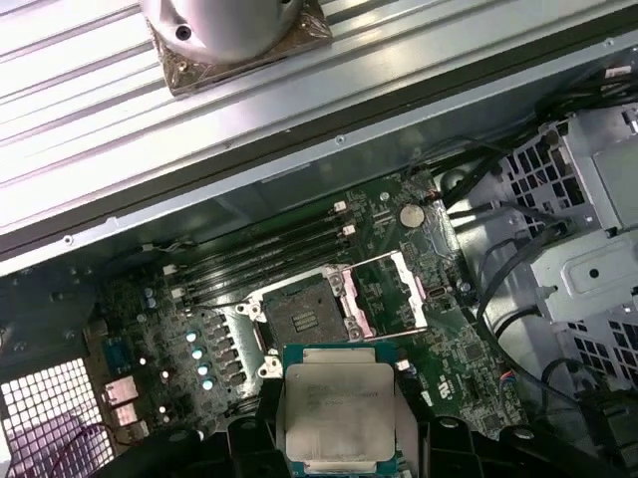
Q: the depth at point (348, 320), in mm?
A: 324 mm
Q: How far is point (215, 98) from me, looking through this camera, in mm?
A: 370 mm
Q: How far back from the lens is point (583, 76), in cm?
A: 25.2 cm
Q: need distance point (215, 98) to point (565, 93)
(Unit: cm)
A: 28.5 cm
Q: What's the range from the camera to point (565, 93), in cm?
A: 26.1 cm
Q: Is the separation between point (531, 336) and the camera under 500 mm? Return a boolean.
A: true
